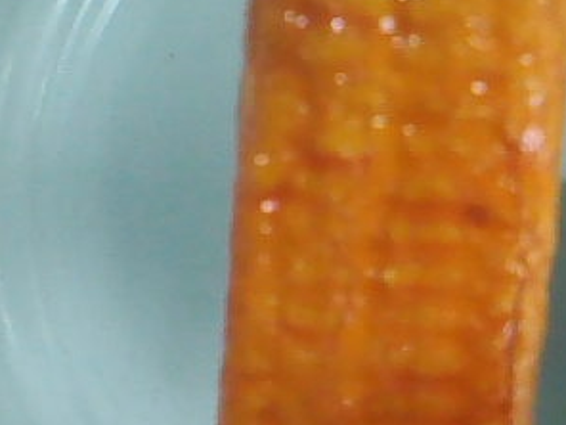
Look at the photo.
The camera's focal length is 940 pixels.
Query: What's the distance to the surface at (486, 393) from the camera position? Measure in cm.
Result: approx. 9.1 cm
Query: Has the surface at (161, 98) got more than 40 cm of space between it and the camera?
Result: no
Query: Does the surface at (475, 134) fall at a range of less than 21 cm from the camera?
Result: yes
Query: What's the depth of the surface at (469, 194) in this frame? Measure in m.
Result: approx. 0.090 m
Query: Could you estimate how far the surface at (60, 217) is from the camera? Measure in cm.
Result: approx. 21.3 cm
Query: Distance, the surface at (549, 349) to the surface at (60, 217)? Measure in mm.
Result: approx. 110 mm
